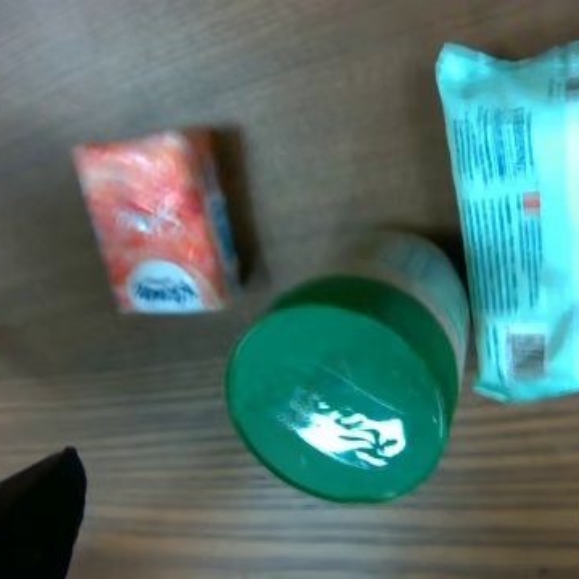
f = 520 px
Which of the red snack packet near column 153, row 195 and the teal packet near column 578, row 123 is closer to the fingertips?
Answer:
the teal packet
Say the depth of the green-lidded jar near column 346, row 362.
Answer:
about 13.8 centimetres
